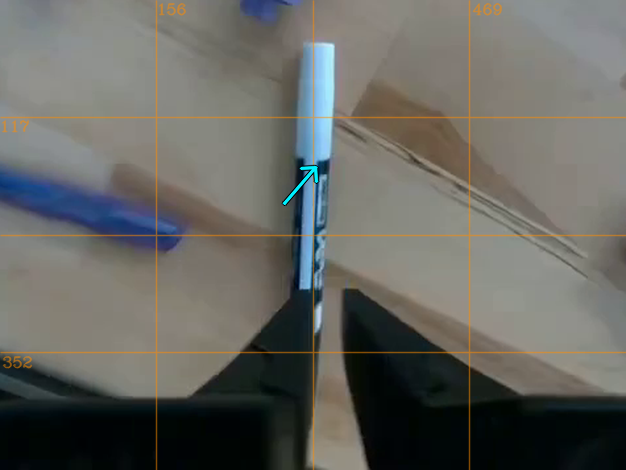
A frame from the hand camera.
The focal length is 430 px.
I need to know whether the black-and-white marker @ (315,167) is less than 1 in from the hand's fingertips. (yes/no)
no

